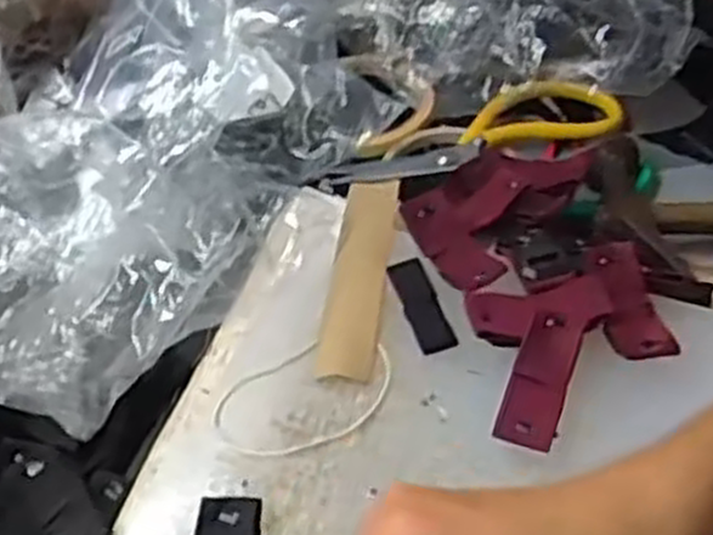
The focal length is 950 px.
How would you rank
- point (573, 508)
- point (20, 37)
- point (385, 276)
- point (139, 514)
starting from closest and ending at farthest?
1. point (573, 508)
2. point (139, 514)
3. point (385, 276)
4. point (20, 37)

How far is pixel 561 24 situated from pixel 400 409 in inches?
11.81

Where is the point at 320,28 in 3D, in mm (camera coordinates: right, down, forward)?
(-23, -150, 603)

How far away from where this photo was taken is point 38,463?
1.456ft

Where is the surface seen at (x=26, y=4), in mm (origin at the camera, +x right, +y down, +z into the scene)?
(-192, -153, 564)

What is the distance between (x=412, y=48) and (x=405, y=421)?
0.275 metres

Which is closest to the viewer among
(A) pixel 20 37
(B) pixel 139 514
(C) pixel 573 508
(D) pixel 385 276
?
(C) pixel 573 508

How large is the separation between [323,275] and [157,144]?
14.9 centimetres

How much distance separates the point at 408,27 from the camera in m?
0.608

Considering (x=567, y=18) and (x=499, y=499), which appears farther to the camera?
(x=567, y=18)

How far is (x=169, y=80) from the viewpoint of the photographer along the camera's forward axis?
567 millimetres

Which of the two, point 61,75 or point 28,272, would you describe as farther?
point 61,75

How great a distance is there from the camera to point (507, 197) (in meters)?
0.513

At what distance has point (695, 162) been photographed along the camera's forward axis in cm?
57.9

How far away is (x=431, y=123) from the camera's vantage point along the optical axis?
1.964 ft

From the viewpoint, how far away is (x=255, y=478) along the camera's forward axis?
410mm

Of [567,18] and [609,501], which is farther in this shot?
[567,18]

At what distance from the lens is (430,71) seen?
60.0cm

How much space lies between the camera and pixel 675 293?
0.457 meters

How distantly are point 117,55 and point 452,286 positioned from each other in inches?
10.18

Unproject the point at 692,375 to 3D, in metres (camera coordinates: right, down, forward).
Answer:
(0.163, 0.052, 0.454)

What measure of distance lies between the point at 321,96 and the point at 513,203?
5.57 inches

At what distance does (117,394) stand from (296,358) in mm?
87
